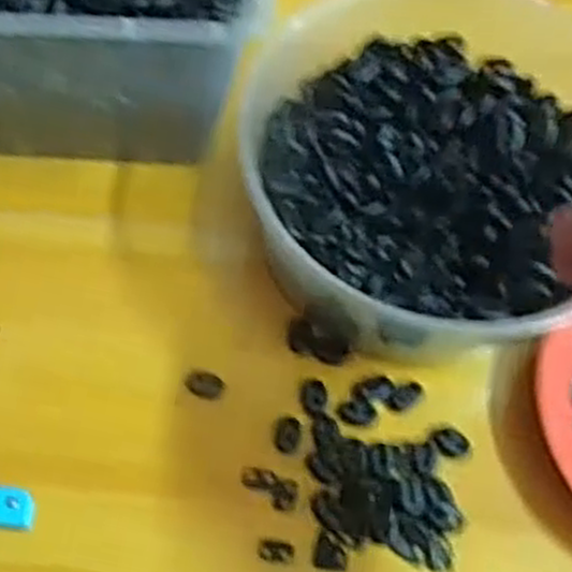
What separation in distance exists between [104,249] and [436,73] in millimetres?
232

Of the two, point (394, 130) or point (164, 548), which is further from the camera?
point (394, 130)

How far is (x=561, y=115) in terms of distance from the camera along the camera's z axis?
542 mm

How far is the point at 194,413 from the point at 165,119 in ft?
0.629

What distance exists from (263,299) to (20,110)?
200 millimetres

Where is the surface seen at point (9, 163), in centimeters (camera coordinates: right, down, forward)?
(-18.7, -8.3, 55.6)

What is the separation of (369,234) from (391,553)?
0.598ft

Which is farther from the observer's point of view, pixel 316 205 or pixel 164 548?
pixel 316 205

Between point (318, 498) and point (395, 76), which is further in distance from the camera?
point (395, 76)

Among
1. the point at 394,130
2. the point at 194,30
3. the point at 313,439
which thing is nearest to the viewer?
the point at 194,30

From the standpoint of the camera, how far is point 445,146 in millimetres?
542

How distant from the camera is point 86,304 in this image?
0.518 meters

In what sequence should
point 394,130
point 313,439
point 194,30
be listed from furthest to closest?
point 394,130, point 313,439, point 194,30

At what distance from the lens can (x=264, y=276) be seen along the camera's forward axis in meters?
0.533

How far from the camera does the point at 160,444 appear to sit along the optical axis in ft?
1.599

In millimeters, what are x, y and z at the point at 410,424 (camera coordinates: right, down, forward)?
(69, 80, 502)

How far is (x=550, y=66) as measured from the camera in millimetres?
556

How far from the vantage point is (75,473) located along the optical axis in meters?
0.478

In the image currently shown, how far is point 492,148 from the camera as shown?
0.536 meters

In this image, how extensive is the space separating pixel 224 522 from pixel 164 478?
0.141 feet

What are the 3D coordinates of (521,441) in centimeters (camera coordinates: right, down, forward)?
(12.9, 8.9, 50.8)

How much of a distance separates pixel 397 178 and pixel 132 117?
171mm

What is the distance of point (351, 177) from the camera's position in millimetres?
534
